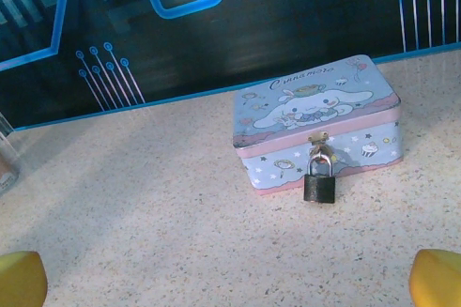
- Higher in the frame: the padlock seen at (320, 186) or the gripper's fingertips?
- The padlock seen at (320, 186).
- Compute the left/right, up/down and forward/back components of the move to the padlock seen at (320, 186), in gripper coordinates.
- Right 0.100 meters, down 0.143 meters, forward 0.246 meters.
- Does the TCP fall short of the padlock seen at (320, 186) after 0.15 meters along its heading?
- Yes.
